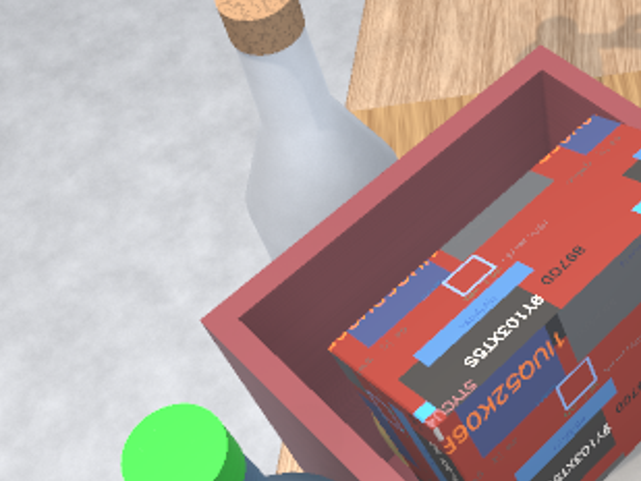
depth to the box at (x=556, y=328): 31 centimeters.
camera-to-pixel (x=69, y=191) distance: 163 centimeters.
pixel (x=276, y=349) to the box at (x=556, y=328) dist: 14 centimeters.
